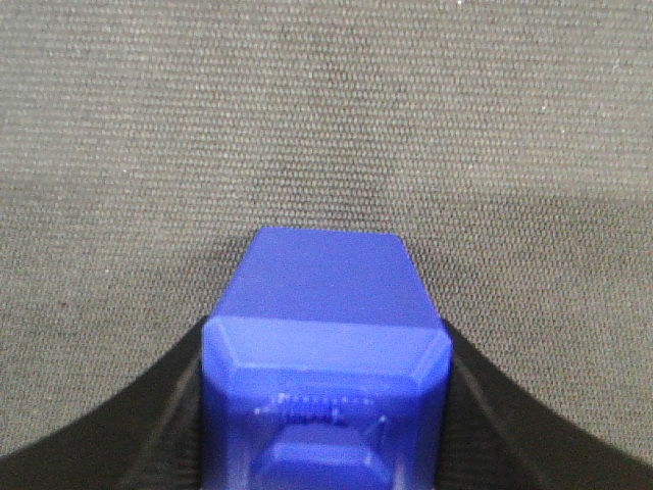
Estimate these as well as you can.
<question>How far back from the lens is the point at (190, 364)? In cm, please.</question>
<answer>9 cm</answer>
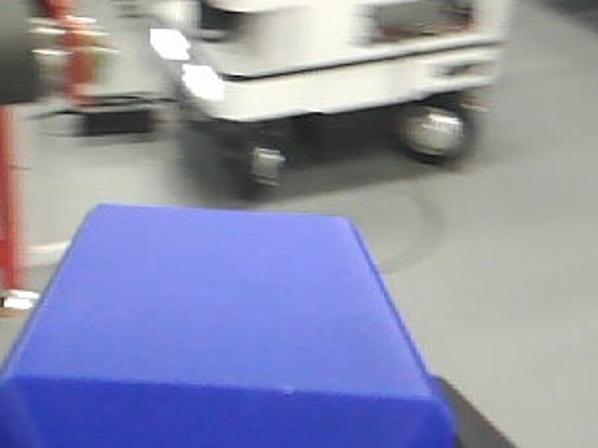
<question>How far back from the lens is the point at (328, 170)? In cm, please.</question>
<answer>235 cm</answer>
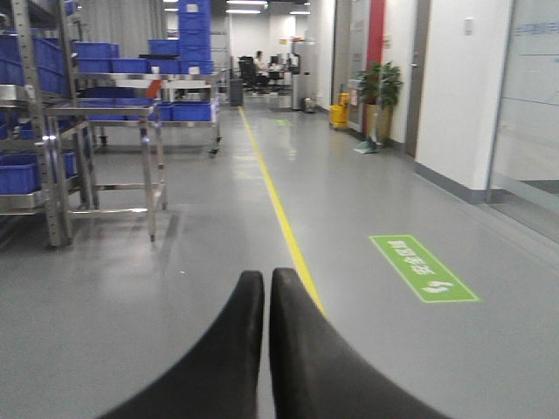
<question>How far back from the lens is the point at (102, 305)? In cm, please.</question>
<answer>186 cm</answer>
